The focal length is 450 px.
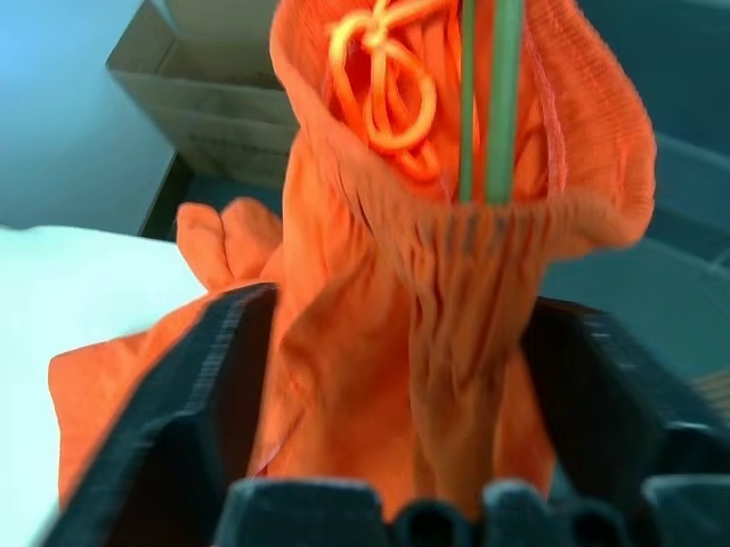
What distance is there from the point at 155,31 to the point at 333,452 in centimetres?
98.5

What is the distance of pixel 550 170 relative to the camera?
0.312ft

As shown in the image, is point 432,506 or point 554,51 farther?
point 554,51

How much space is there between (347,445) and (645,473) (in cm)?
7.1

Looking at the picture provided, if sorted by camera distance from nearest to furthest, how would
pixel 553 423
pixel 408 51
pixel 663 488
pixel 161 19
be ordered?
pixel 663 488 < pixel 553 423 < pixel 408 51 < pixel 161 19

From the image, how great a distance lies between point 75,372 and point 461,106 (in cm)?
24.1

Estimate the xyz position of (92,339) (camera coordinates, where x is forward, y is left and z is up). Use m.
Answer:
(0.287, 0.170, -0.043)

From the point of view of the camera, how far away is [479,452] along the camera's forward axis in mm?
84

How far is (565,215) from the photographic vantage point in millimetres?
70

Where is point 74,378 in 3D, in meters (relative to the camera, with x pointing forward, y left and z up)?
(0.240, 0.153, -0.057)

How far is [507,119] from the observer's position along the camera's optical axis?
3.17 inches

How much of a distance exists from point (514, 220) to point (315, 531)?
50 millimetres

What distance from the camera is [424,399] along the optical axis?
8.3 cm

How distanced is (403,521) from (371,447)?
57 millimetres

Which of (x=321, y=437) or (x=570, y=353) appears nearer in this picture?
(x=570, y=353)

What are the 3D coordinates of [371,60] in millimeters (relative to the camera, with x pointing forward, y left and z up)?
(113, -3, 53)

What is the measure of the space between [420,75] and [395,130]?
0.014 metres

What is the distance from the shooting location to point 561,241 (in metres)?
0.071

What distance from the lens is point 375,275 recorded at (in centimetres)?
10.7

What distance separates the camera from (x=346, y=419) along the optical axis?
4.54 inches

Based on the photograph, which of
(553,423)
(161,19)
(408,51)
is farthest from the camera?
(161,19)

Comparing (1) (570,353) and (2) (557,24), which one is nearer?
(1) (570,353)

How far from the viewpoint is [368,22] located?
4.20 inches
